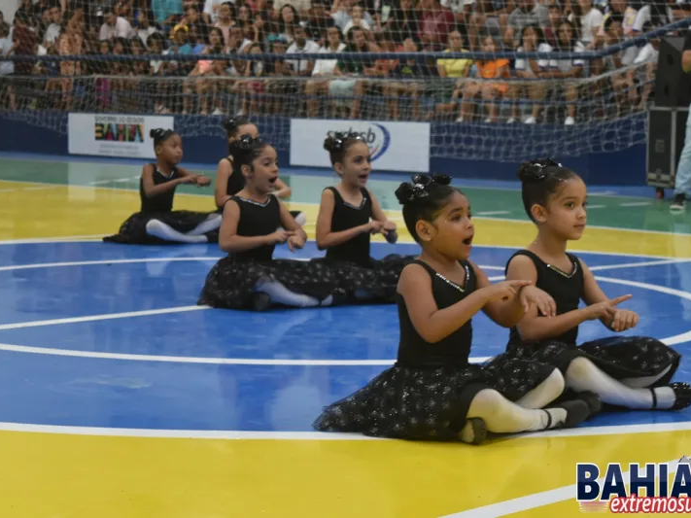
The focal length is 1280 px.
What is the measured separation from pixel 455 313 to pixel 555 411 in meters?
0.52

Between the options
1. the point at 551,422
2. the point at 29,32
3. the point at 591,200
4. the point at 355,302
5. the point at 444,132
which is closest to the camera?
the point at 551,422

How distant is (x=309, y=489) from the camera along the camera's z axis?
390cm

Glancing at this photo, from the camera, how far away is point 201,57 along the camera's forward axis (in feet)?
63.0

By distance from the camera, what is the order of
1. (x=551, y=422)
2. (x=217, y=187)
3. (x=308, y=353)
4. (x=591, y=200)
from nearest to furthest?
(x=551, y=422) → (x=308, y=353) → (x=217, y=187) → (x=591, y=200)

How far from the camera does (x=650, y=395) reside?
4.94 meters

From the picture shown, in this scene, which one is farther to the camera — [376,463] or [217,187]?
[217,187]

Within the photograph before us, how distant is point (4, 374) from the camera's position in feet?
18.2

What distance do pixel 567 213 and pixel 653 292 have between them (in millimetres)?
3036

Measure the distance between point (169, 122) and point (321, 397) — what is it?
621 inches

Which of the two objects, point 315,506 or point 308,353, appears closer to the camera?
point 315,506

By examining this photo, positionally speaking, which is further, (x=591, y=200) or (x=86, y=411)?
(x=591, y=200)

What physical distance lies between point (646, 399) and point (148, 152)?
16845 millimetres

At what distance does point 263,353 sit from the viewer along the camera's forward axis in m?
6.13

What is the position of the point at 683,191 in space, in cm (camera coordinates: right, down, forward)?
(337, -67, 1278)

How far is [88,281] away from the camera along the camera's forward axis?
8432mm

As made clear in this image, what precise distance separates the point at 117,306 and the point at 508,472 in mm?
3847

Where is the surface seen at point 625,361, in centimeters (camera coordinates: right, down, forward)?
(110, 40, 505)

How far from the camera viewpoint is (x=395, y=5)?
60.5ft

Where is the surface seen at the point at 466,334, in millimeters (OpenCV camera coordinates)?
(444, 279, 4724)

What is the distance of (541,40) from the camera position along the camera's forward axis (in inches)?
640

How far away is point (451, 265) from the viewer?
15.8ft

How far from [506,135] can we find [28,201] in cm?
622
